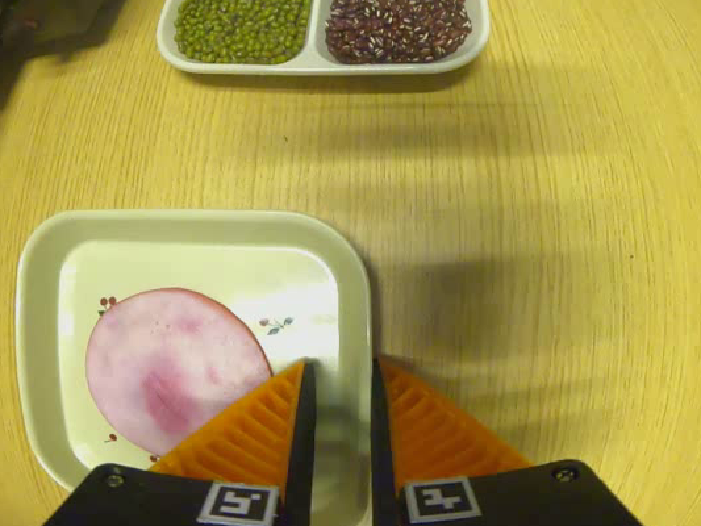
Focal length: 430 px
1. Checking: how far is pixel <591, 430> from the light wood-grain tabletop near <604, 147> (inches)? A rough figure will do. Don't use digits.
Six inches.
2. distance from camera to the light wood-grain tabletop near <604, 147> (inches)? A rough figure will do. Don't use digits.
Six inches.
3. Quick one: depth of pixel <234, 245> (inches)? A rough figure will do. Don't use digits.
Six inches.
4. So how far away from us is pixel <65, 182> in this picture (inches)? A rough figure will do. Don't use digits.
Seven inches.
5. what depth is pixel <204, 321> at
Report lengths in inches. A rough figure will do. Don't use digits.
Six inches.
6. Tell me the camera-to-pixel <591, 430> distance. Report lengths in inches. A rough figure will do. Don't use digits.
Six inches.
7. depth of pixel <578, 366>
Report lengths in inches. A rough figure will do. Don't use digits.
Six inches.
